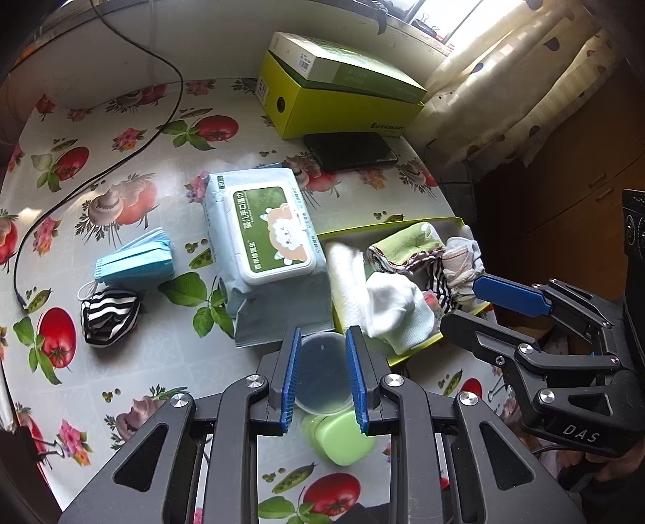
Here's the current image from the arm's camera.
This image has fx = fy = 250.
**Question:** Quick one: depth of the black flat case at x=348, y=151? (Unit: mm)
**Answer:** 361 millimetres.

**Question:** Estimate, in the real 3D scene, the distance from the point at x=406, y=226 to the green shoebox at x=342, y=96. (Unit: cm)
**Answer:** 20.8 centimetres.

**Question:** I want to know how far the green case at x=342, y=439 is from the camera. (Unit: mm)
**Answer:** 168 millimetres.

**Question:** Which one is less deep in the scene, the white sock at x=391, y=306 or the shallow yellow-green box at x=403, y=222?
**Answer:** The white sock.

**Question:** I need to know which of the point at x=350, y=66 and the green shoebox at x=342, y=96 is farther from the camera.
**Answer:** The green shoebox at x=342, y=96.

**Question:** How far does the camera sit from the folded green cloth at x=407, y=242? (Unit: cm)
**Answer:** 29.1 centimetres.

